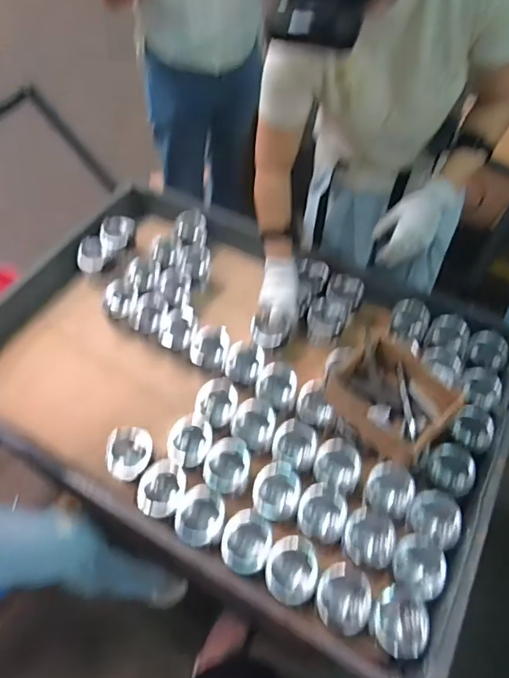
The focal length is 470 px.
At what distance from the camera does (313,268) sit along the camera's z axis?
113.1cm

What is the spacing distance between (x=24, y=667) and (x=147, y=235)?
3.738 ft

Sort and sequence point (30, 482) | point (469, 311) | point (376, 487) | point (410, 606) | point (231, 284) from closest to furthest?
point (410, 606), point (376, 487), point (469, 311), point (231, 284), point (30, 482)

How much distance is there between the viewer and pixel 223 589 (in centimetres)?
74.4

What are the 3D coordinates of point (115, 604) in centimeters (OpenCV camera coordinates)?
(-35.8, 68.5, 122.7)

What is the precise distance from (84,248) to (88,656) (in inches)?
39.81

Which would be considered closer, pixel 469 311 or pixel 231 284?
pixel 469 311

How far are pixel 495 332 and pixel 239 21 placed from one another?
899 mm

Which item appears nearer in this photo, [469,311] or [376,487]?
[376,487]

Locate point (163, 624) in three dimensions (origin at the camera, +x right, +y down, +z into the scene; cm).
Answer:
(-23.5, 74.1, 123.1)

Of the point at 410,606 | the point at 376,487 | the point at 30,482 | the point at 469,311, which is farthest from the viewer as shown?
the point at 30,482

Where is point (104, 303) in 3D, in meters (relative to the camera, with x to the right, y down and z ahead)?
(-0.344, -0.082, 1.088)

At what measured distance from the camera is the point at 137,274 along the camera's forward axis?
1.131m

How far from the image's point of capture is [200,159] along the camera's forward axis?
4.488 feet

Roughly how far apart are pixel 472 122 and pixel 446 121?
0.045 meters

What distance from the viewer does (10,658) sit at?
1194 millimetres

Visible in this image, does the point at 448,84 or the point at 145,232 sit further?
the point at 145,232

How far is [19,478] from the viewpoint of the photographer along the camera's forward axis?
4.927 feet

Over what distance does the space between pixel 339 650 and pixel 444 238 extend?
2.916 ft

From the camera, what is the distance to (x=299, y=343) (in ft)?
3.578

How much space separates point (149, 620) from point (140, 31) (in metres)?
1.465

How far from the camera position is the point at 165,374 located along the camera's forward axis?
1.054 m

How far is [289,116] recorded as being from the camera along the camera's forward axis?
847mm
